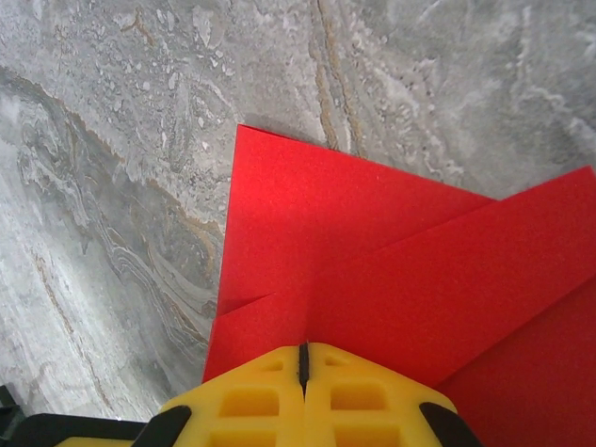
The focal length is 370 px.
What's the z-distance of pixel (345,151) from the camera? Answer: Approximately 7.9 centimeters
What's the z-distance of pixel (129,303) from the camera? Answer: Approximately 16.2 centimeters
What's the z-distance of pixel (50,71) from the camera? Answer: Approximately 17.4 centimeters
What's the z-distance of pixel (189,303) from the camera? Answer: Approximately 13.0 centimeters
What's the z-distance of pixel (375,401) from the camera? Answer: Approximately 7.2 centimeters
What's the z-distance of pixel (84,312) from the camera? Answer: Approximately 20.3 centimeters
